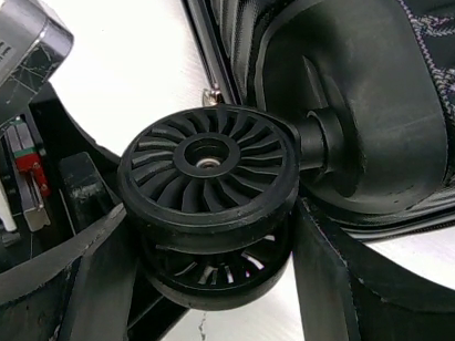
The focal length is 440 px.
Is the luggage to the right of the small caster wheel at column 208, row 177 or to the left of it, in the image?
right

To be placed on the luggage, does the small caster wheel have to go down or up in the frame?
up

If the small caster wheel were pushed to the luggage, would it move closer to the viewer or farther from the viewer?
farther

